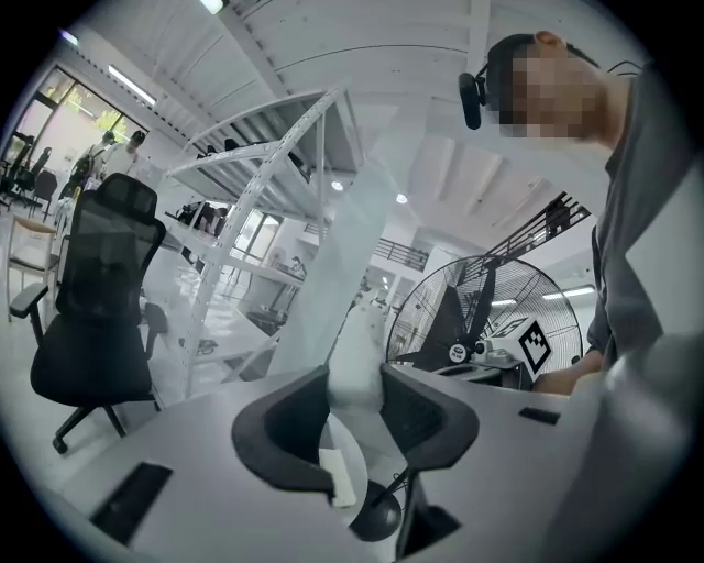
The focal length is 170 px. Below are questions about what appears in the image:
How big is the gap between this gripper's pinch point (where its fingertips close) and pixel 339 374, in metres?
0.025

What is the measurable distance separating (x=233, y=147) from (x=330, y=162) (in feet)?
2.209

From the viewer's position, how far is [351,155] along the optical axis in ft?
2.950

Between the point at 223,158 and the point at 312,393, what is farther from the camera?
the point at 223,158

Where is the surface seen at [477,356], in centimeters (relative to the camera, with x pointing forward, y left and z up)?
(20.9, -19.7, -11.6)

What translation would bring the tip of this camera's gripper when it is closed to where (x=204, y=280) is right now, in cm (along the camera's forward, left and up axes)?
(29.1, 44.7, 5.7)

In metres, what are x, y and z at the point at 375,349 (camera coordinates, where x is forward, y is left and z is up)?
(0.103, -0.016, -0.044)

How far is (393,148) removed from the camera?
34.49 inches

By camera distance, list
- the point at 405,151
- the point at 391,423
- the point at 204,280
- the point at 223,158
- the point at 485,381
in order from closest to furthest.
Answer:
the point at 391,423
the point at 485,381
the point at 204,280
the point at 223,158
the point at 405,151

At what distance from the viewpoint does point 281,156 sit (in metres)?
0.444

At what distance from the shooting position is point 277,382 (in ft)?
0.228

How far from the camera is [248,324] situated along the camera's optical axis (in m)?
0.995

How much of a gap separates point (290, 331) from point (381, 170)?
3.351 feet

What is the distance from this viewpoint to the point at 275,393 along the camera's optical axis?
60 mm

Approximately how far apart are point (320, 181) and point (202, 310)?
0.696 meters

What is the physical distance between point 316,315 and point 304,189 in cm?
60.3

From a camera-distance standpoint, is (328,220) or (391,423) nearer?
(391,423)

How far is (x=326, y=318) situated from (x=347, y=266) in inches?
10.52

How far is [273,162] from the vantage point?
1.428 ft

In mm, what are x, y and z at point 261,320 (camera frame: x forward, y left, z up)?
(1630, 964, -412)

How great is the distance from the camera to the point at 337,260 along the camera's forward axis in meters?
0.808

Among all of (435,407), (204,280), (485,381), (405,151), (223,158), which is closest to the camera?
(435,407)

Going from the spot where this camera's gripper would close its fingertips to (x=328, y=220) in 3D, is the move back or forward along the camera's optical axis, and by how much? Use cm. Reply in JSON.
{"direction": "forward", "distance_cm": 80.7}

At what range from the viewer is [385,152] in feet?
2.867

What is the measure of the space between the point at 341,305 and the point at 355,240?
0.330m

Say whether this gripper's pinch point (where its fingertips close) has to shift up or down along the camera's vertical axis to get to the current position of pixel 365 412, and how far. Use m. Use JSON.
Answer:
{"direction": "down", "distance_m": 0.025}
